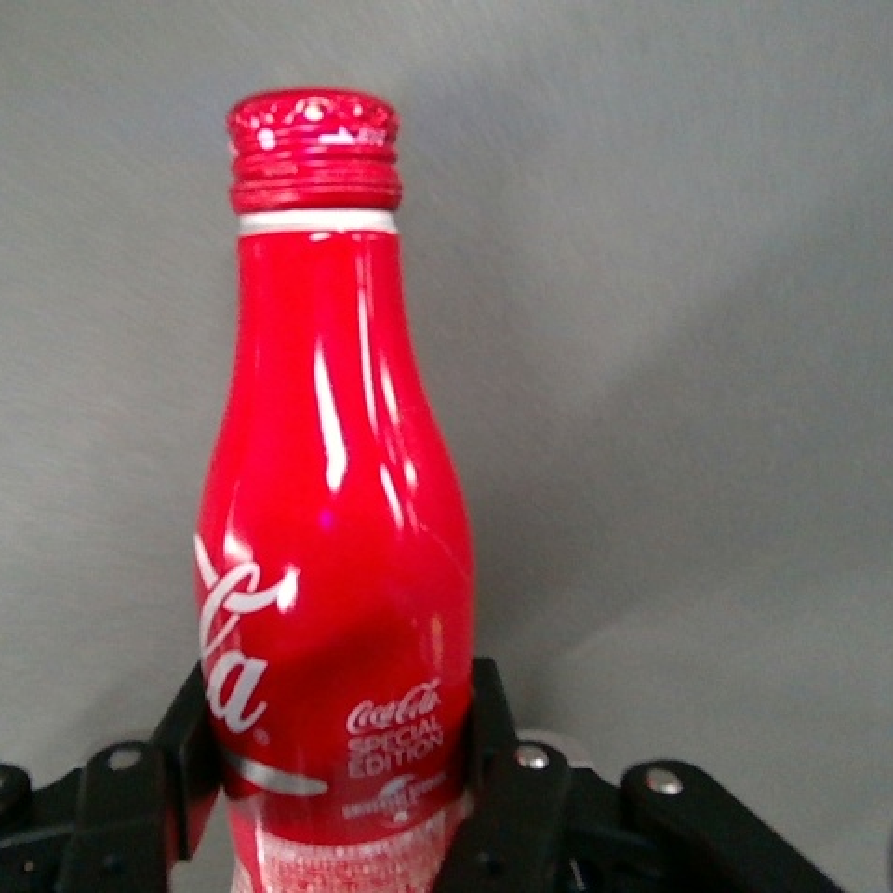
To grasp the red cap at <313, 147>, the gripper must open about 1.6 centimeters.
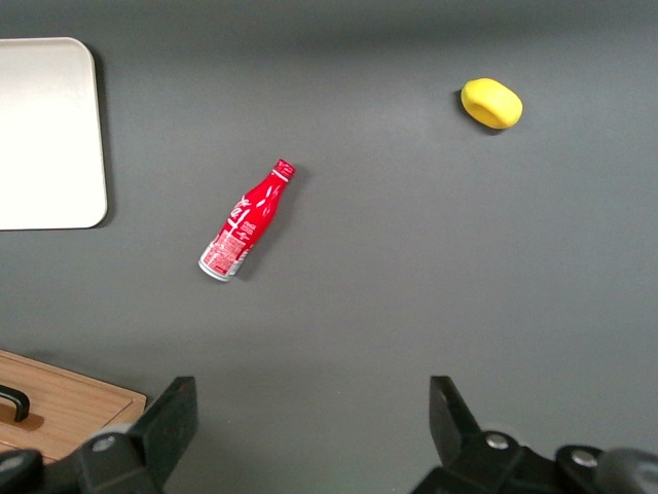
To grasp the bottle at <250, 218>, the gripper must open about 5.1 centimeters.
